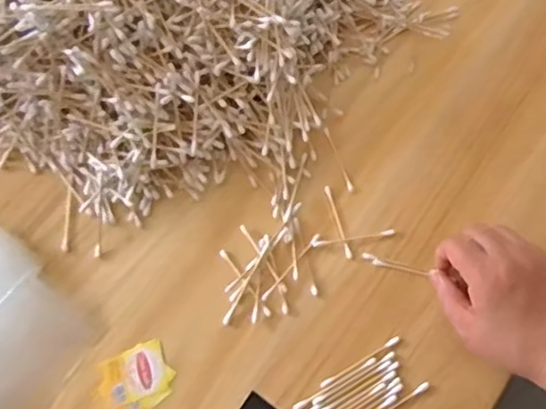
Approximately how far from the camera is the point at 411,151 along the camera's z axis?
22.09 inches

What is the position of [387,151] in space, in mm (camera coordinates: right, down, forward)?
(107, -49, 563)

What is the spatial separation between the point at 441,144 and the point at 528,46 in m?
0.15

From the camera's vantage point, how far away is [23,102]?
58.8cm

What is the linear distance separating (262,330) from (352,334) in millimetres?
72

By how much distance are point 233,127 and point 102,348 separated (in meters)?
0.20

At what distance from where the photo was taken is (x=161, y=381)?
52.3 cm

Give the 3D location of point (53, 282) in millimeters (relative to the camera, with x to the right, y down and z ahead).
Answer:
(-171, 60, 556)

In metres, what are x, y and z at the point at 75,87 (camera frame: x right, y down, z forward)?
(-0.164, -0.103, 0.567)

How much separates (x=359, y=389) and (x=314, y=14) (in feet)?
1.11

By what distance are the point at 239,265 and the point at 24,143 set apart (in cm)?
22.7

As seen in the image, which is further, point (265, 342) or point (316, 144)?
point (316, 144)

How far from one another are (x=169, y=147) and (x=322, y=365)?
8.76 inches

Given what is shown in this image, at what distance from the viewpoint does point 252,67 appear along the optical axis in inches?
21.76

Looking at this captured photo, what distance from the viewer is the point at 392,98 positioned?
22.86 inches

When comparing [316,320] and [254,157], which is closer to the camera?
[316,320]

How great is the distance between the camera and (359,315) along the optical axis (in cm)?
51.3

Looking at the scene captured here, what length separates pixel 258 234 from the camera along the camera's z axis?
0.55m

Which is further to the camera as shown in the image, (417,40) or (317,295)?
(417,40)

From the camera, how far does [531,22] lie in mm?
589

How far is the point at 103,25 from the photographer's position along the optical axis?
0.54 metres
